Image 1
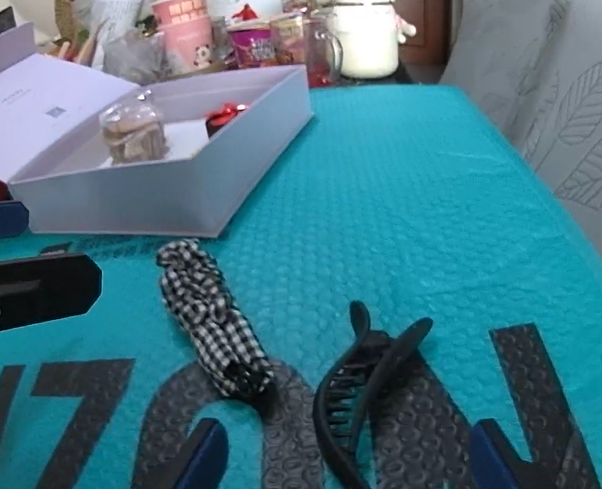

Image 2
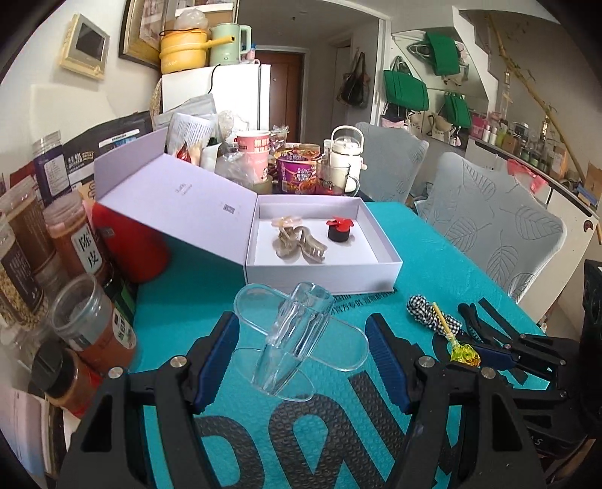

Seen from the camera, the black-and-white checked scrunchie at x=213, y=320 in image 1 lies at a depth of 17.2cm.
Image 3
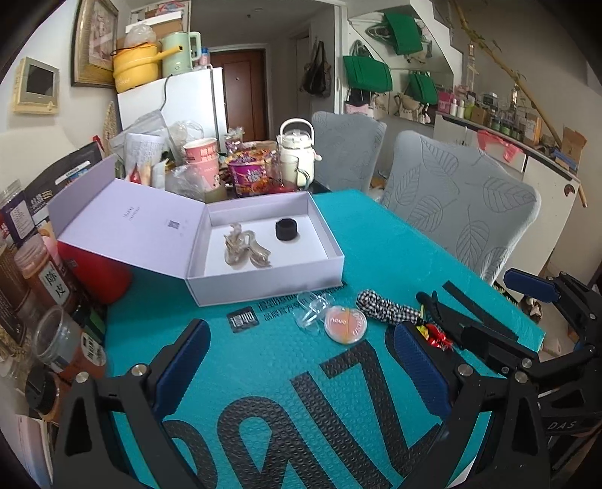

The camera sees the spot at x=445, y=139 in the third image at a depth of 127.4cm.
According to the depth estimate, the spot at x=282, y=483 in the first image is 12.7cm from the camera.
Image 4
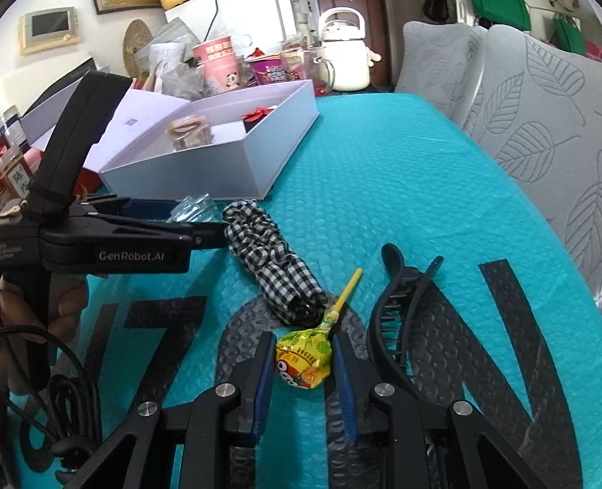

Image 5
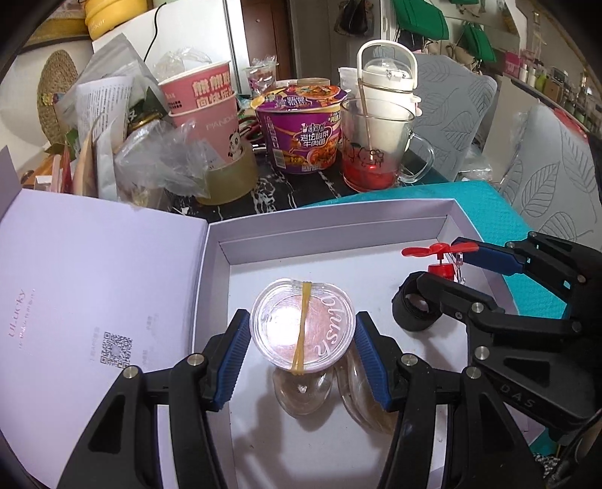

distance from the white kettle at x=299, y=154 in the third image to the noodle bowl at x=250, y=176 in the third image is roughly 14.8cm
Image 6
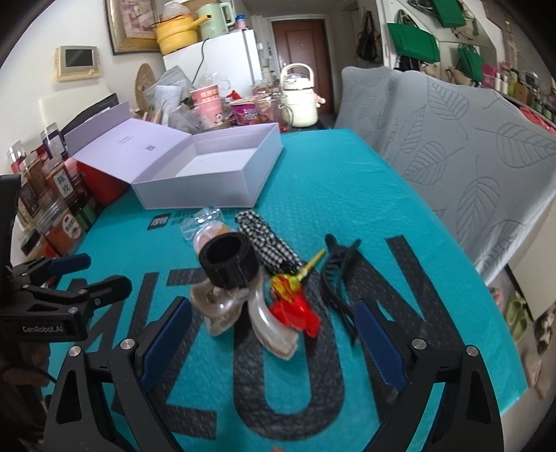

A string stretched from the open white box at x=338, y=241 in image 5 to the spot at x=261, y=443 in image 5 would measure 17.6cm.
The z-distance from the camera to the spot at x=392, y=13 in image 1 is 48.6cm.
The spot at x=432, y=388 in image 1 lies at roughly 14.9cm from the camera.
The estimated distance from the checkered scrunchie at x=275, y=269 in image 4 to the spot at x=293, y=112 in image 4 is 20.7cm.
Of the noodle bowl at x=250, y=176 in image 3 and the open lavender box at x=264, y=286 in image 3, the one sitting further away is the noodle bowl.
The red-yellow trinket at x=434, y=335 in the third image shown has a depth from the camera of 24.4cm.
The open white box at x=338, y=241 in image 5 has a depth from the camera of 20.1cm.
